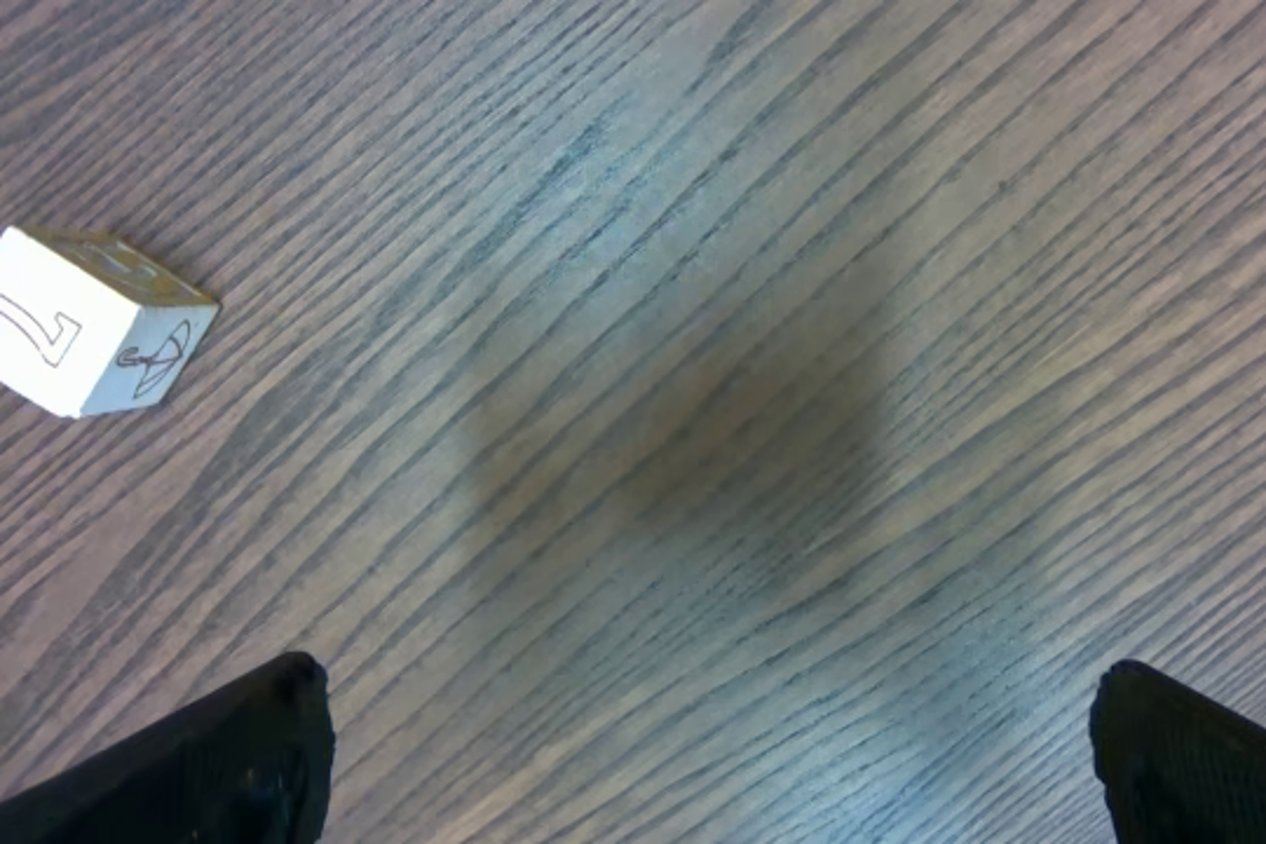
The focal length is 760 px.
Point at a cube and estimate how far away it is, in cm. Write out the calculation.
Location: (97, 320)
Endpoints: (31, 399), (128, 243)
Size in pixels = sqrt((128 - 31)^2 + (399 - 243)^2) = 184 px
Real size: about 4.2 cm
Depth = focal length * real size / size in pixels = 760 * 4.2 / 184 = 17.3 cm
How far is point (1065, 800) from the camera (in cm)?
21.9
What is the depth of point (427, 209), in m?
0.187
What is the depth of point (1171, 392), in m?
0.202
